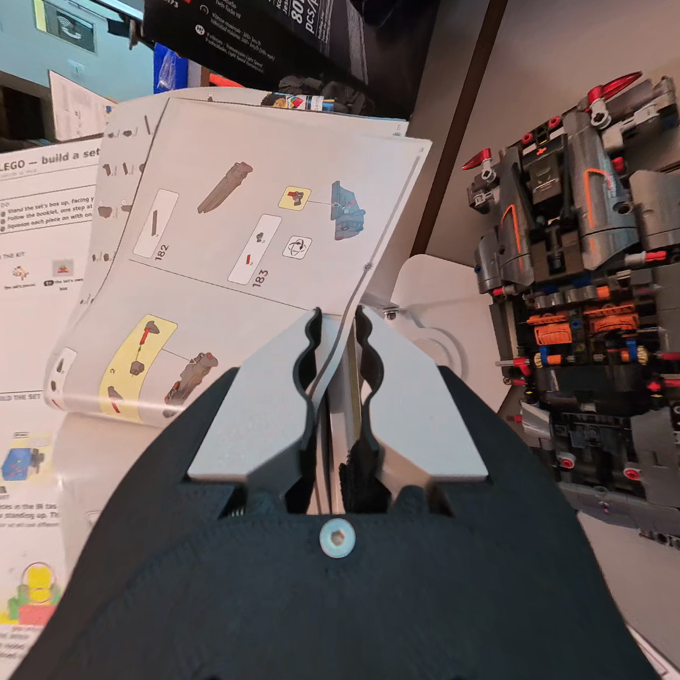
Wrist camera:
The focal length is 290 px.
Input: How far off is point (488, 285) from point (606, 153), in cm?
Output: 9.8 centimetres
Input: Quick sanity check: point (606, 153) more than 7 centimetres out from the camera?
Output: Yes
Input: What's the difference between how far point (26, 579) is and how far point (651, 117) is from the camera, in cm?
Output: 4.7 centimetres
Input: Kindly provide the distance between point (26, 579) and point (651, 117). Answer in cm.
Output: 50.9 centimetres
